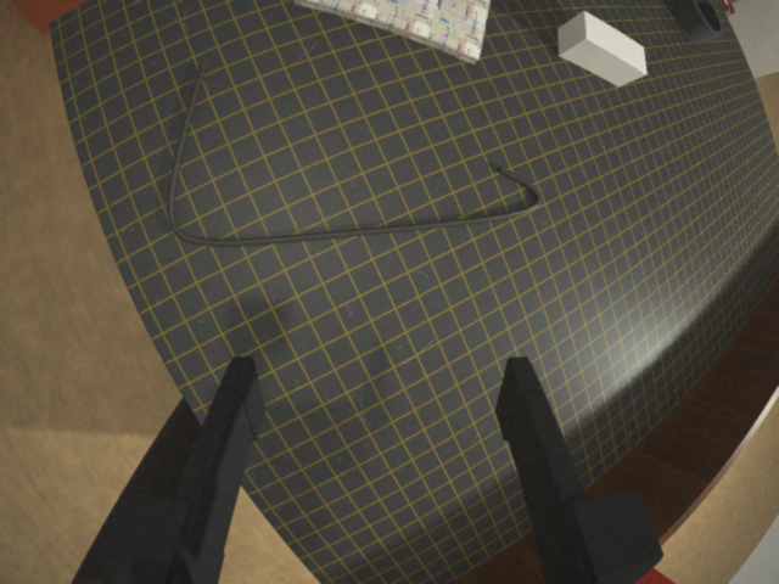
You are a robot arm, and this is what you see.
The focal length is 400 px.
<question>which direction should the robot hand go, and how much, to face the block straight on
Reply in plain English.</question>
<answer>23.4 centimetres right and 14.7 centimetres up should do it.</answer>
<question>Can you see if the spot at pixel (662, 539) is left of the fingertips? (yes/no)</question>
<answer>no</answer>
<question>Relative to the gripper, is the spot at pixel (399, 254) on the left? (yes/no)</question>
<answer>no</answer>
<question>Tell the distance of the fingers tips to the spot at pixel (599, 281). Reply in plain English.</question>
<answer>It measures 36.2 centimetres.</answer>
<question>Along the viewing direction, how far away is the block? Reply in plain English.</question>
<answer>I'd estimate 33.4 centimetres.</answer>
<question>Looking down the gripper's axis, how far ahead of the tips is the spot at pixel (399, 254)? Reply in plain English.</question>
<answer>About 21.4 centimetres, forward only.</answer>
